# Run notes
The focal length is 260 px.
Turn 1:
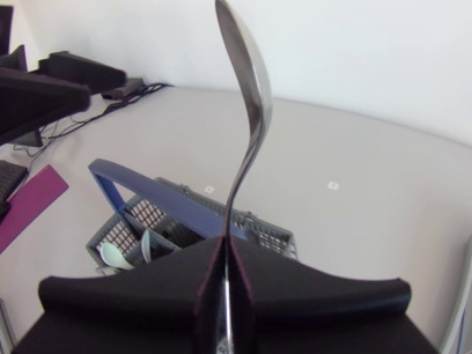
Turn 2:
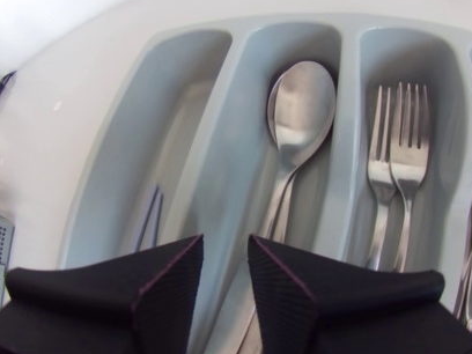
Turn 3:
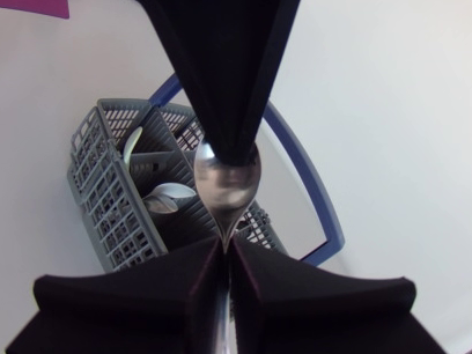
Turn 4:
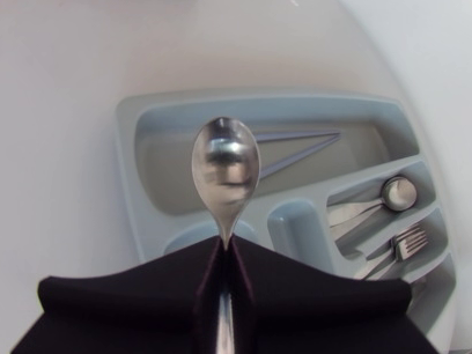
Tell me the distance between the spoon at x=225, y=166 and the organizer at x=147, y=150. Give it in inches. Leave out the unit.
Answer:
4.0
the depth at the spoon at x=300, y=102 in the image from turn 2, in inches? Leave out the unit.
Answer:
5.8
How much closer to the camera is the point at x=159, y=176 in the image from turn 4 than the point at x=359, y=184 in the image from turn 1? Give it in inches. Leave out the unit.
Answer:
10.4
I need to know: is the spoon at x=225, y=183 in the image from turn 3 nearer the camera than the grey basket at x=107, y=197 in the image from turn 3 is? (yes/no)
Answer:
yes
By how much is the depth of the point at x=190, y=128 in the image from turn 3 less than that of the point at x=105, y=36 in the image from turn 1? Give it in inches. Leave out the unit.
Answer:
28.0
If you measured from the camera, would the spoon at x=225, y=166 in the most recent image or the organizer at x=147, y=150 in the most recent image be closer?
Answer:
spoon
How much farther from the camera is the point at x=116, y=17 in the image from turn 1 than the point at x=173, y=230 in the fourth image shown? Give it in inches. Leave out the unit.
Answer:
30.9
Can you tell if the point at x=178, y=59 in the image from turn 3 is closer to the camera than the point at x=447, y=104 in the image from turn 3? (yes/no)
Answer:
yes
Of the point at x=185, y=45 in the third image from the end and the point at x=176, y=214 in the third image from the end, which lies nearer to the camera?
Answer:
point at x=176, y=214 in the third image from the end
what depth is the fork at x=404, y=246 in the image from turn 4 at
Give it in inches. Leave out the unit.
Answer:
10.7
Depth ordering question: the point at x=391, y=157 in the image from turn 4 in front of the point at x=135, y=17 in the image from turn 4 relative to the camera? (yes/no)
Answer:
no
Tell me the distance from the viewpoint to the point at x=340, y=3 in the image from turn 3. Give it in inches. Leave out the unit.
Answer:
25.0
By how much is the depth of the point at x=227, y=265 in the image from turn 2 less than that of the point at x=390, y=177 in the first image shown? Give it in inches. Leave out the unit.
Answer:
11.4
